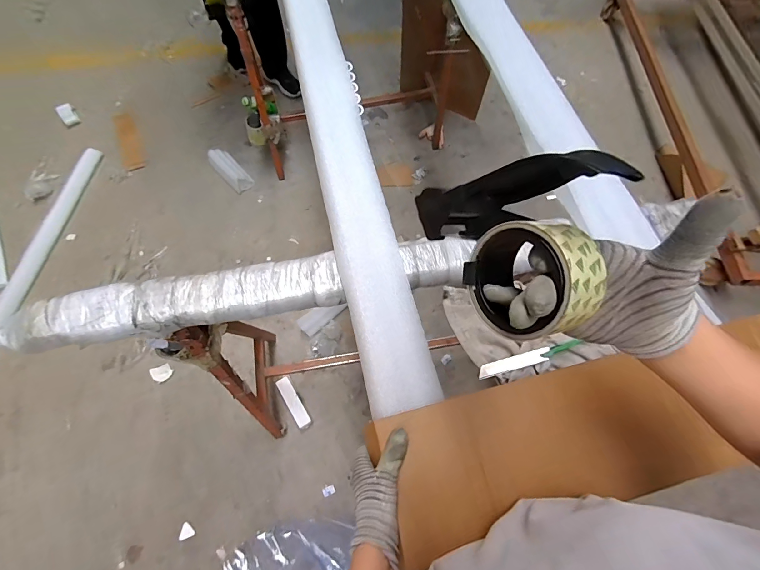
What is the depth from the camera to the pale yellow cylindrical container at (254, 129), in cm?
152.4
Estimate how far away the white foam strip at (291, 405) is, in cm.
130.9
